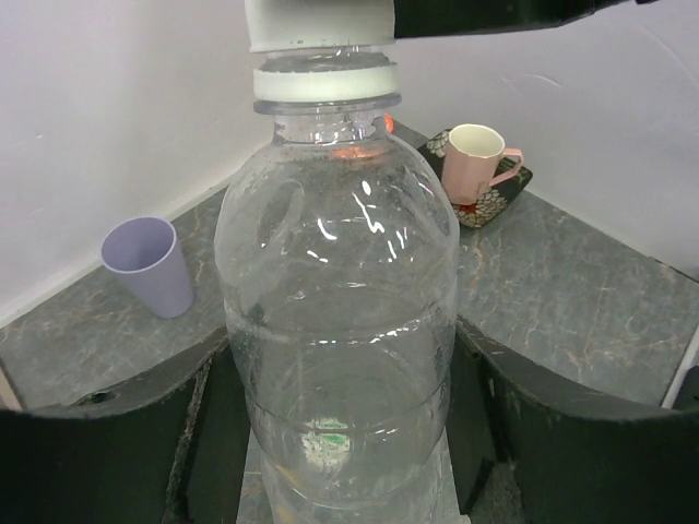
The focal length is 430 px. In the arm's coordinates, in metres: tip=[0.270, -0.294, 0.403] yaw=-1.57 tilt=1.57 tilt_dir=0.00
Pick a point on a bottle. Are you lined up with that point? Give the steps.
Bottle: pixel (335, 242)
Spot straight below the gripper: (351, 316)
Offset right in the picture: about -0.003 m
Offset up in the picture: about -0.020 m (as if seen from straight overhead; perspective puts the point's pixel above the landing spot)
Picture right, in the arm's axes = (cos(yaw), sin(yaw)) = (cos(-1.57), sin(-1.57)) = (0.001, -1.000)
Picture up, in the arm's axes = (-sin(yaw), cos(yaw)) = (1.000, 0.001)
Move = offset right * picture right + offset up * picture up = -0.003 * (0.001, -1.000) + (-0.020) * (1.000, 0.001) = (-0.020, 0.003) m
Target = tip + move = (0.270, -0.294) + (-0.020, 0.003) = (0.250, -0.291) m
Length of the move = sqrt((-0.020)^2 + 0.003^2) = 0.02022 m
Lined up (within 0.02 m)? 0.02022 >= 0.02, so no
